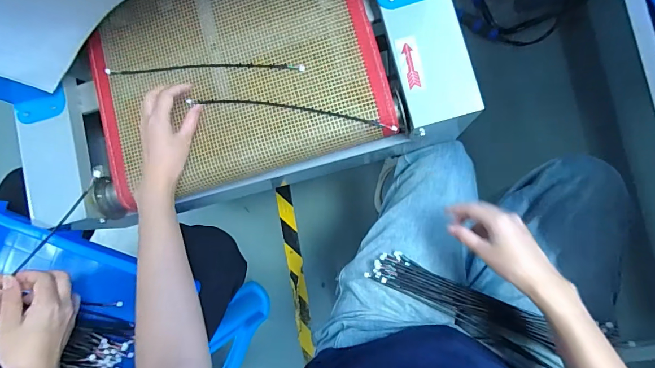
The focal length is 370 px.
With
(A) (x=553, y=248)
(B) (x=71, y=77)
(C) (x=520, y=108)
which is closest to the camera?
(A) (x=553, y=248)

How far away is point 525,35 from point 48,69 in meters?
1.044

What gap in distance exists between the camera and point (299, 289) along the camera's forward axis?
40.80 inches

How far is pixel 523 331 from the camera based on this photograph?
0.467 meters

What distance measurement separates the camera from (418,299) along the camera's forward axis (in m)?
0.514

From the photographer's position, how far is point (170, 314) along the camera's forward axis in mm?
371

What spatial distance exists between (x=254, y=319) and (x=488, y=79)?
921 millimetres

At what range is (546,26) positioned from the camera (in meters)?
0.962

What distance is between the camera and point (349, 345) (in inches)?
19.52

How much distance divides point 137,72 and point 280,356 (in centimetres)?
94.4

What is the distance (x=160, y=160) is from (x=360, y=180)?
0.661m

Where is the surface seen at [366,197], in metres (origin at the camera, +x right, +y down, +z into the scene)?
(0.107, 0.038, 1.026)

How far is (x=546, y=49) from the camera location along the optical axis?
38.34 inches

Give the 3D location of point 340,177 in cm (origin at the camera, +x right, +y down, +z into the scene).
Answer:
(3.7, -1.8, 104.7)

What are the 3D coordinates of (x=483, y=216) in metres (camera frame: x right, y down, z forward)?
(0.172, 0.036, 0.411)

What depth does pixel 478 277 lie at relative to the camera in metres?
0.540

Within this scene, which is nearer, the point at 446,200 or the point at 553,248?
the point at 553,248

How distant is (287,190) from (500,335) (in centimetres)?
70.0

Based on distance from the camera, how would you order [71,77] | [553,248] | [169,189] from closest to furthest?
[169,189], [553,248], [71,77]

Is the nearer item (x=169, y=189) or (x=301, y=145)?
(x=169, y=189)

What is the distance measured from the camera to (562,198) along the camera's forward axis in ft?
1.583

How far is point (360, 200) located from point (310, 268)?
238 mm

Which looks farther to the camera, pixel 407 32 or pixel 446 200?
pixel 446 200
